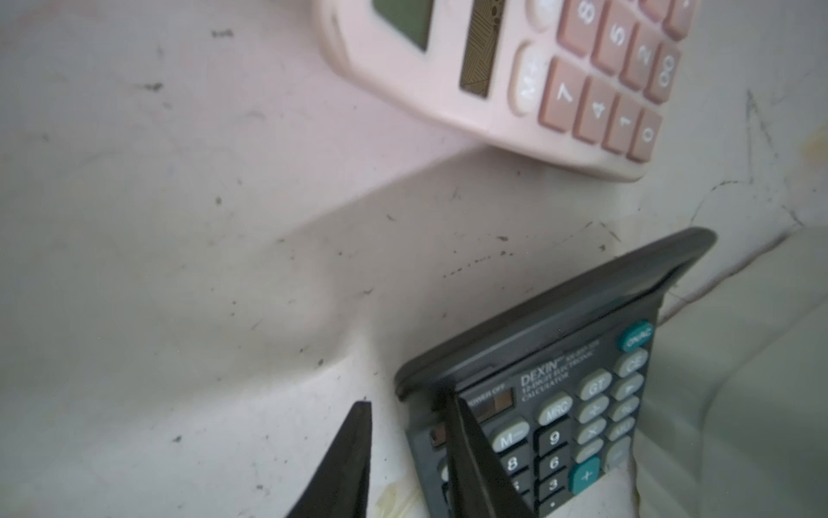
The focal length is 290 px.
> whats the distance to the pale pink plastic calculator located at (x=550, y=76) from the gripper fingers
(in m) No need to be exact.
0.11m
> In the wrist camera image, what side-to-side and up-down translation aligns the tool tip with the black calculator located at (x=547, y=369), in m? No need to be exact.
0.05m right / 0.01m up
